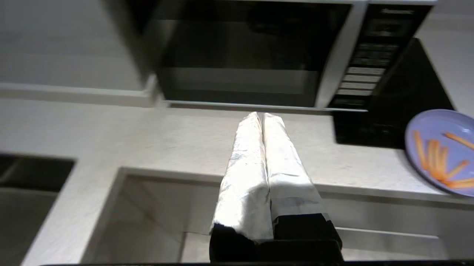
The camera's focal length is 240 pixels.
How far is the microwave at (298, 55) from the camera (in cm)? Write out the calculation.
Real span ≈ 46.3 cm
Opposite edges: (149, 55), (400, 55)
Span in the image = 400 − 149 = 251 px
Depth = focal length × real span ÷ span in the image = 240 × 46.3 ÷ 251 = 44.3 cm
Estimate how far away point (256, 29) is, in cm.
40.6
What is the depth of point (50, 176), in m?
0.590
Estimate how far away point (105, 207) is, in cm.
49.6
